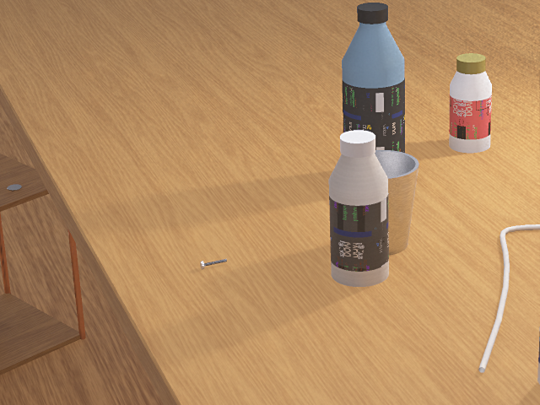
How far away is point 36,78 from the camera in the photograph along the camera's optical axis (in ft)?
5.856

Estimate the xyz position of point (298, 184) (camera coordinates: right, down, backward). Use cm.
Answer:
(2.9, -1.8, -144.9)

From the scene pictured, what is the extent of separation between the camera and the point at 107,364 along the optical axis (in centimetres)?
261.9

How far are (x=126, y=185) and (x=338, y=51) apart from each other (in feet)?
1.547

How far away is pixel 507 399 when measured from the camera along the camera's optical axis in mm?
1064

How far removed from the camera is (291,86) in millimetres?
1720

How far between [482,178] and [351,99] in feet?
0.524

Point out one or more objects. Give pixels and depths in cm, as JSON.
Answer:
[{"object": "bottle", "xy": [375, 80], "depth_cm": 138.2}]

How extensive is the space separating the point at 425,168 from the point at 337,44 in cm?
43.2

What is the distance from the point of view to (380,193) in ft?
3.972

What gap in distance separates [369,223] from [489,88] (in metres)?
0.336

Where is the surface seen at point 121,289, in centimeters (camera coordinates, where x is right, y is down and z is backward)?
(-13.0, 7.6, -125.2)

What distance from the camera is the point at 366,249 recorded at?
4.016ft

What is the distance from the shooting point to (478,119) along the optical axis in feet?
4.892

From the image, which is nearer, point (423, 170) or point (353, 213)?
point (353, 213)

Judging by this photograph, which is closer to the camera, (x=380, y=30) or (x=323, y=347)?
(x=323, y=347)

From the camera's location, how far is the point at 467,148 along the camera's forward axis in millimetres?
1504

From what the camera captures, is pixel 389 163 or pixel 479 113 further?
pixel 479 113
